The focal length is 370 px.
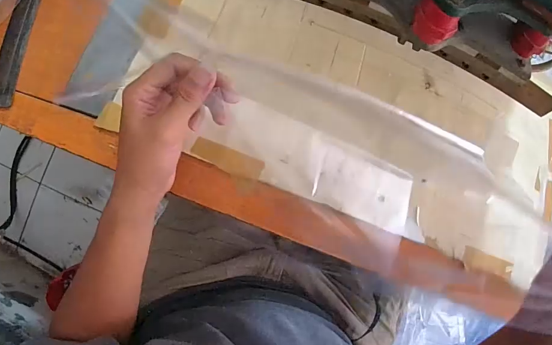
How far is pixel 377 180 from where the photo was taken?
1.320 ft

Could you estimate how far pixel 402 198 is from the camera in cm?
40.1

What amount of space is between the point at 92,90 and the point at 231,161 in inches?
7.60

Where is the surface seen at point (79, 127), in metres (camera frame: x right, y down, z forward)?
(-0.231, -0.056, 0.392)

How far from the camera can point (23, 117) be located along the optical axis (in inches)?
15.35

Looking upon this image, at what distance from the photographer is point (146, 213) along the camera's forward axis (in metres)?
0.32

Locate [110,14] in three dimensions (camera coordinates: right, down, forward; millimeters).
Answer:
(-210, -214, 423)

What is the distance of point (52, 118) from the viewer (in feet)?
1.28

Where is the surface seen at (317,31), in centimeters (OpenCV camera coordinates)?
(5.8, -17.4, 43.9)

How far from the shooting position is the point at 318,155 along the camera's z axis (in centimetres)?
40.0

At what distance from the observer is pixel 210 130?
39.4cm

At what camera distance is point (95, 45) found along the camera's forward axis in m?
0.41

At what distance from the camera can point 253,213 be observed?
0.40 metres

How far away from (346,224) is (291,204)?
2.58 inches
